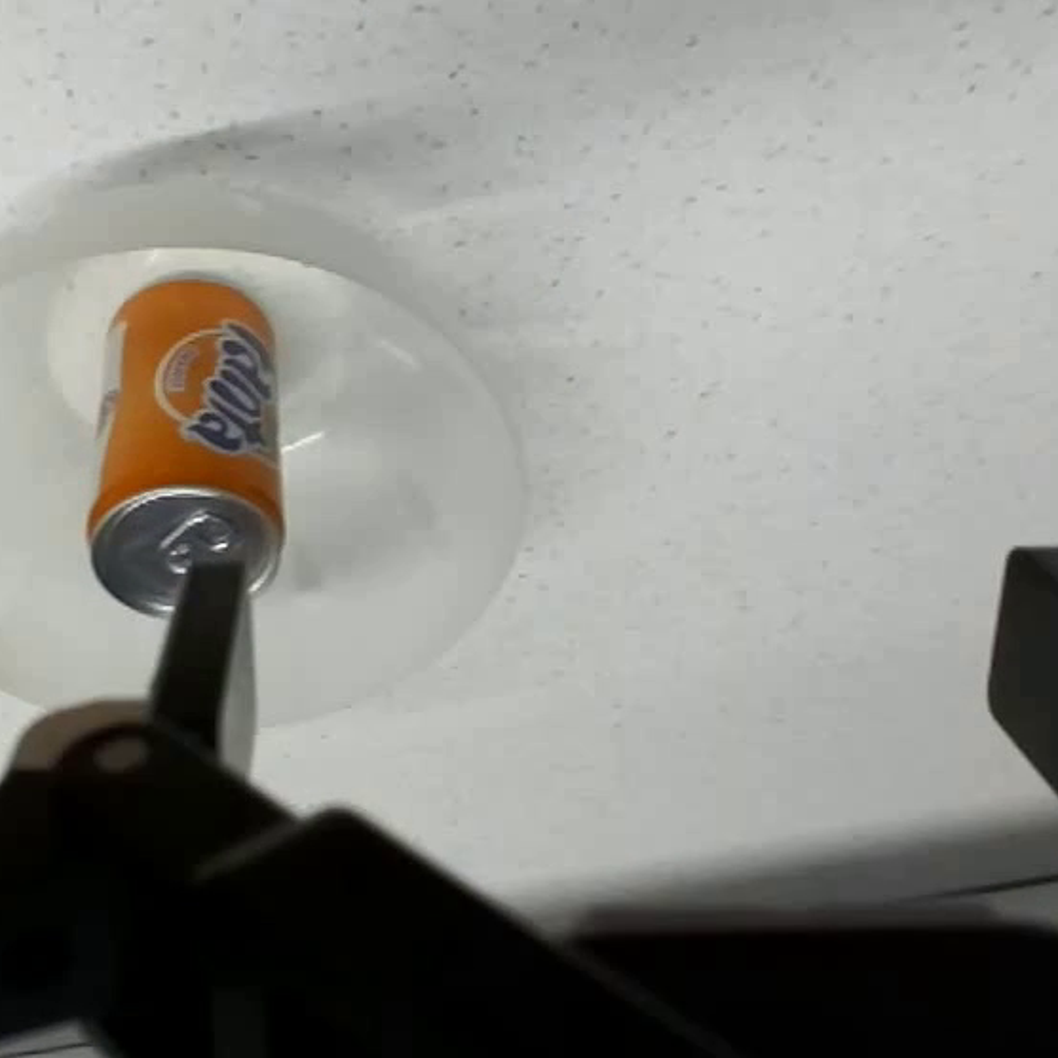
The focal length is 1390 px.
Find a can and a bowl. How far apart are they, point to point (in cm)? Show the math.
Can: pixel (190, 375), depth ≈ 41.4 cm
Bowl: pixel (409, 517), depth ≈ 48.7 cm
Gap across the image ≈ 8.2 cm
Depth gap = 48.7 - 41.4 = 7.3 cm
Total distance = √(gap across the image² + depth gap²) = √(8.2² + 7.3²) = 11.0 cm
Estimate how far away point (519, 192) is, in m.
0.448
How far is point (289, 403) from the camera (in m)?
0.495
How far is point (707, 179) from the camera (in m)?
0.449
